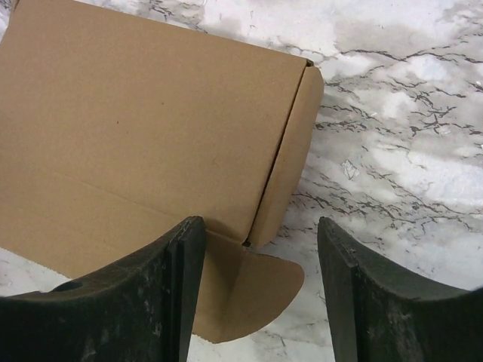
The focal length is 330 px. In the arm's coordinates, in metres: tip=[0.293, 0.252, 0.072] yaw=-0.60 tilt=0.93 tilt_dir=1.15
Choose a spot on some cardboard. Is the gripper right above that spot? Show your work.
Cardboard: at (137, 127)
Going straight down, the gripper lands at: (263, 223)
Gap right in the picture ≈ -0.062 m
Gap up in the picture ≈ 0.048 m
Picture right, in the arm's axes = (cos(yaw), sin(yaw)) = (cos(-0.60), sin(-0.60)) = (0.825, -0.565)
Picture up, in the arm's axes = (-sin(yaw), cos(yaw)) = (0.565, 0.825)
Move = gap right × picture right + gap up × picture up = -0.062 × (0.825, -0.565) + 0.048 × (0.565, 0.825) = (-0.024, 0.075) m
Target = tip + move = (0.293, 0.252) + (-0.024, 0.075) = (0.269, 0.327) m
Distance to move = √((-0.024)² + 0.075²) = 0.079 m
Lined up (within 0.02 m)? 0.079 ≥ 0.02, so no
